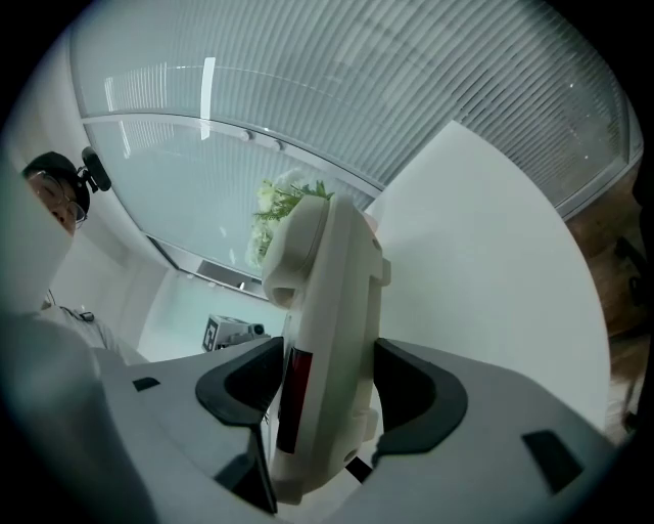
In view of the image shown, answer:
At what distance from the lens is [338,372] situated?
68 mm

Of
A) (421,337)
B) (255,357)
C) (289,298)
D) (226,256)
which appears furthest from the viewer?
(226,256)

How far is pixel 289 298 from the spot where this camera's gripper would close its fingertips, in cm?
3.6

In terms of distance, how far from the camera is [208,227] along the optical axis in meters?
0.726

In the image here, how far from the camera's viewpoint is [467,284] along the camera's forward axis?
13.9 cm

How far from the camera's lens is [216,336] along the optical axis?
190mm

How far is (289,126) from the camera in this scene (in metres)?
0.334

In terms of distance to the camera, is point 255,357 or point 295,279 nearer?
point 255,357

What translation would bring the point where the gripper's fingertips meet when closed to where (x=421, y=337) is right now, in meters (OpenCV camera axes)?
(0.133, 0.050, 0.070)

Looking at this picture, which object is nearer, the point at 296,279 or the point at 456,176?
the point at 296,279

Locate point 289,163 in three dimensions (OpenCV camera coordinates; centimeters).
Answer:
(-11.7, -30.1, 42.5)

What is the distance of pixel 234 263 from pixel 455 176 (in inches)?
48.66

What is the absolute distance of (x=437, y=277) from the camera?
182 mm

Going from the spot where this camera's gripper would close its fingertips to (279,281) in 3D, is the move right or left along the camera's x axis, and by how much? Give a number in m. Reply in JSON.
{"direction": "left", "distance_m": 0.026}

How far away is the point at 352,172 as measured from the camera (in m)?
0.426

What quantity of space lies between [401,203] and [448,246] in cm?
16.2

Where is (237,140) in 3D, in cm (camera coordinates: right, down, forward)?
(-27.6, -36.8, 36.4)

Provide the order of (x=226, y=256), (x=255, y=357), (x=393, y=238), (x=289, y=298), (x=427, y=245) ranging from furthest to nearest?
(x=226, y=256) → (x=393, y=238) → (x=427, y=245) → (x=289, y=298) → (x=255, y=357)

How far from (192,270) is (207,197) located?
1654 mm

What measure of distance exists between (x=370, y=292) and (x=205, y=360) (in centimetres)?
10.3

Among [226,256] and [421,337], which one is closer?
[421,337]

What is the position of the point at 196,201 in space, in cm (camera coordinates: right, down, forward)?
(-61.4, -27.9, 57.1)

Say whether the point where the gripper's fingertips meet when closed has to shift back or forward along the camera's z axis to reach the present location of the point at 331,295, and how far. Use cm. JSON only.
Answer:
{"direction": "back", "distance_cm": 3.0}

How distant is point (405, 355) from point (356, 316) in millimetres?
34

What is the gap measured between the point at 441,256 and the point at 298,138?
448mm

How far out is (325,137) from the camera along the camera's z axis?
1.163ft

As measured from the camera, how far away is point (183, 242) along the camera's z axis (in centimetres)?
88.1
